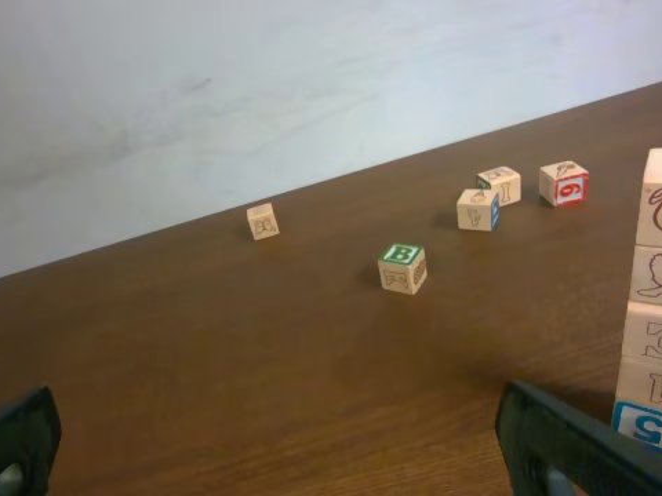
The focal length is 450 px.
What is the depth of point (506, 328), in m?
0.321
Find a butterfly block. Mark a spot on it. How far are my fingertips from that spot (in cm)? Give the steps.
Where the fingertips would meet: pixel (276, 407), depth ≈ 9.5 cm
Butterfly block: pixel (400, 262), depth ≈ 37.1 cm
Ahead = object depth - fingertip depth = 37.1 - 9.5 = 27.6 cm
Right of the fingertips ≈ 10.0 cm
Down from the fingertips ≈ -2.3 cm
Distance = √(ahead² + right² + down²) = √(27.6² + 10.0² + (-2.3)²) = 29.4 cm
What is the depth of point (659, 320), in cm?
18.7
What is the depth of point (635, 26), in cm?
57.2
